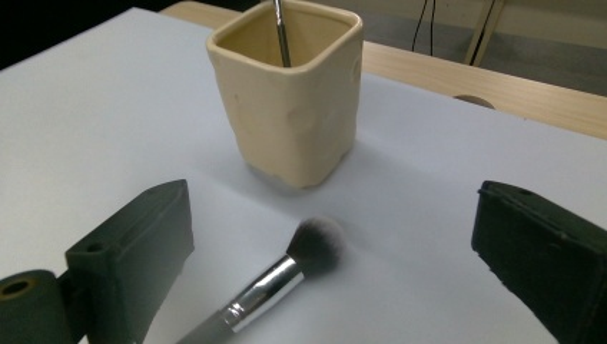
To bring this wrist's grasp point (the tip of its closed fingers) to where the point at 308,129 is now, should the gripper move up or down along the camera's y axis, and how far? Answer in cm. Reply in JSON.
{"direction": "up", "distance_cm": 3.2}

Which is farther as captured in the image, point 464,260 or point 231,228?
point 231,228

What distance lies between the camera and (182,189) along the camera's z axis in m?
0.084

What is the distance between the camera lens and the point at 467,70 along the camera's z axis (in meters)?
0.373

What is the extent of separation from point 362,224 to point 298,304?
0.071m

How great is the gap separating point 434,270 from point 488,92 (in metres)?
0.243

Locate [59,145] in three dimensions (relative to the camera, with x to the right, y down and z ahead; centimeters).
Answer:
(-24.1, -2.5, 30.6)

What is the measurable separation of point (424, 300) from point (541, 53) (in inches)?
58.08

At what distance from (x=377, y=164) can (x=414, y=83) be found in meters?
0.159

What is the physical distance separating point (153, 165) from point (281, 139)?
142 millimetres

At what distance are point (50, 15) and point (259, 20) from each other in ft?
3.706

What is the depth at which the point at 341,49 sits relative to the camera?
18.1cm

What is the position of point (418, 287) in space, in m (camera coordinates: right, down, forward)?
(0.072, 0.072, 0.191)

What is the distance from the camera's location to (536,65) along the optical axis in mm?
1275

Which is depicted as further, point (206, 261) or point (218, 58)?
point (206, 261)

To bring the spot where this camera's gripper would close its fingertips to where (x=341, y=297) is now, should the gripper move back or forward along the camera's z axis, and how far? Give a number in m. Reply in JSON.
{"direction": "forward", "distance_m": 0.079}

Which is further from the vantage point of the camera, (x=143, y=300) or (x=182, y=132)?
(x=182, y=132)

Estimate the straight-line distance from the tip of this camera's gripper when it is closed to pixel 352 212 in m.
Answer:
0.123

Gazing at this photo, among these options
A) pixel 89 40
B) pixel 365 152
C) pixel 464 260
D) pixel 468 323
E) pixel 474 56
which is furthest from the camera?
pixel 474 56

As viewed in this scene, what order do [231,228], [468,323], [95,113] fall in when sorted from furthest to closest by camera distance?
[95,113], [231,228], [468,323]

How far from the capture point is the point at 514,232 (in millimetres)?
76

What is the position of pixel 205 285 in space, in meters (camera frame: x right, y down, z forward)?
(-0.064, 0.075, 0.203)

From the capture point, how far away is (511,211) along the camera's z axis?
2.98 inches

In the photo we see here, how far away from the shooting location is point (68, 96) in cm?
36.2

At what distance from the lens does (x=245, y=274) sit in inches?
8.10

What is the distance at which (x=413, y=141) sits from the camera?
0.272 m

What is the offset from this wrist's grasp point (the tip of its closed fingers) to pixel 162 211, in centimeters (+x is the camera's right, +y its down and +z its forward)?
(-4.2, 0.3, -3.8)
